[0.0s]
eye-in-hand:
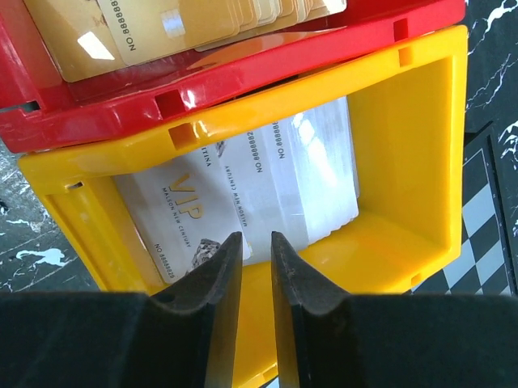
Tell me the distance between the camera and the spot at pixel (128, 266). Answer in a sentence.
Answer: The camera sees the spot at pixel (128, 266) at a depth of 13.4 cm.
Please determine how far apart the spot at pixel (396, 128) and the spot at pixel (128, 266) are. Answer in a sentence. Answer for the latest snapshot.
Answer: The real-world distance between the spot at pixel (396, 128) and the spot at pixel (128, 266) is approximately 14.5 cm.
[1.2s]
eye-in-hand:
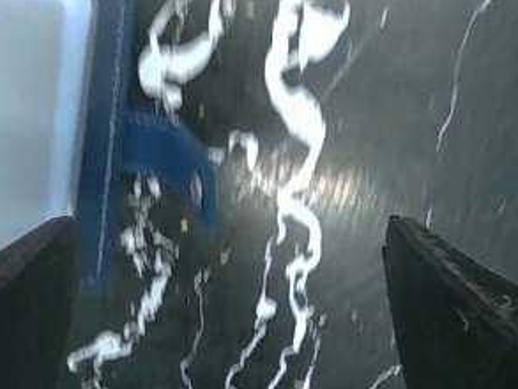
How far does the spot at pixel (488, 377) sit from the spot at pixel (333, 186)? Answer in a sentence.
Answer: The distance of the spot at pixel (333, 186) from the spot at pixel (488, 377) is about 15.4 cm.
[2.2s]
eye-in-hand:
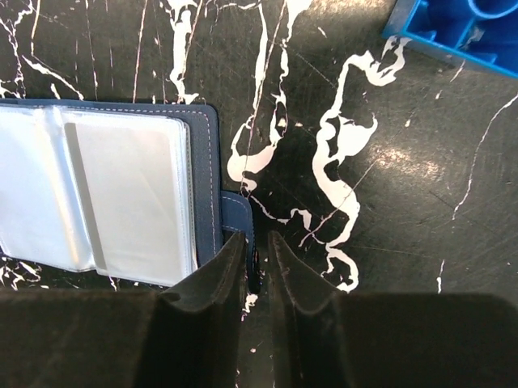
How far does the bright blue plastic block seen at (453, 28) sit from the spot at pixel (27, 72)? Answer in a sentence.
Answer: The spot at pixel (27, 72) and the bright blue plastic block seen at (453, 28) are 17.9 cm apart.
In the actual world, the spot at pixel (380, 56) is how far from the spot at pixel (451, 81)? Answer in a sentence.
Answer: The spot at pixel (451, 81) lies at a distance from the spot at pixel (380, 56) of about 2.8 cm.
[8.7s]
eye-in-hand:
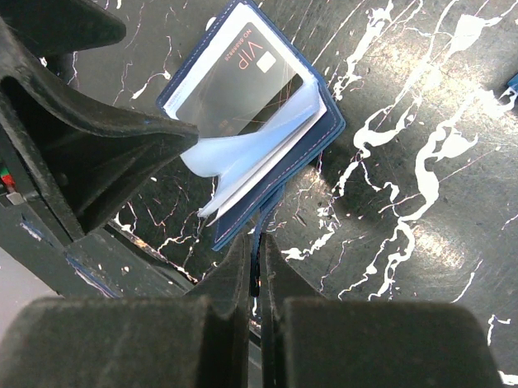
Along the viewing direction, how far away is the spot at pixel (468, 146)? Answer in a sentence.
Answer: Seen from the camera, the spot at pixel (468, 146) lies at a depth of 19.0 cm.
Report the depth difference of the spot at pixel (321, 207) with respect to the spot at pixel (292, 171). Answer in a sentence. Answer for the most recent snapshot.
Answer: The camera's distance to the spot at pixel (321, 207) is greater than its distance to the spot at pixel (292, 171) by 6.2 cm.
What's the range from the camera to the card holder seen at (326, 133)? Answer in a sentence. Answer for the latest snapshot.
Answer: Along the camera's viewing axis, the card holder seen at (326, 133) is 16.5 cm out.
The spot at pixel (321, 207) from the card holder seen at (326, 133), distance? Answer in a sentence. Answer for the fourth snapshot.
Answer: Measured in 3D, the distance from the spot at pixel (321, 207) to the card holder seen at (326, 133) is 7.8 cm.
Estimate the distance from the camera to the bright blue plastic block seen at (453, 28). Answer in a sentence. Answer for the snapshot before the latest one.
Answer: Measured from the camera, the bright blue plastic block seen at (453, 28) is 8.2 cm away.
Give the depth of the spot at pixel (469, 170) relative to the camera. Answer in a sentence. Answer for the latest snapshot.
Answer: The picture puts the spot at pixel (469, 170) at a depth of 19.2 cm.
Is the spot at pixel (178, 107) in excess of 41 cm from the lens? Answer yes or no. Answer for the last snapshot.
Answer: no
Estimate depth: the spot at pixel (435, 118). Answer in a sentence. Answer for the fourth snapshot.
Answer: The camera is separated from the spot at pixel (435, 118) by 19.3 cm.
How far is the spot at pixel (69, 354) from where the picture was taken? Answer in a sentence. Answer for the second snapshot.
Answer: Relative to the camera, the spot at pixel (69, 354) sits at a depth of 24.4 cm.
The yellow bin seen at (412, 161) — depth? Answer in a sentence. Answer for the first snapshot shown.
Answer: The yellow bin seen at (412, 161) is at a depth of 16.3 cm.
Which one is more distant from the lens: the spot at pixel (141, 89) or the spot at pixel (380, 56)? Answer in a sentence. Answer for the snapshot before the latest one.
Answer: In terms of distance to the camera, between the spot at pixel (141, 89) and the spot at pixel (380, 56) the larger belongs to the spot at pixel (141, 89).
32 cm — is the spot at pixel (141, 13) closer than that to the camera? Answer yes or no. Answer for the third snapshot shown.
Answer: yes
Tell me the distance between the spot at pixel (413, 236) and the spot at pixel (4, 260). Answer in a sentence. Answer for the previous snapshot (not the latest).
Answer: Measured point to point, the spot at pixel (413, 236) and the spot at pixel (4, 260) are 26.0 cm apart.
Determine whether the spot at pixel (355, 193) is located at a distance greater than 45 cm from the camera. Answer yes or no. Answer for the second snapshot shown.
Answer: no
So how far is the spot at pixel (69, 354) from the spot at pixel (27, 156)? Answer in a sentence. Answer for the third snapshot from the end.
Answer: The real-world distance between the spot at pixel (69, 354) and the spot at pixel (27, 156) is approximately 7.6 cm.
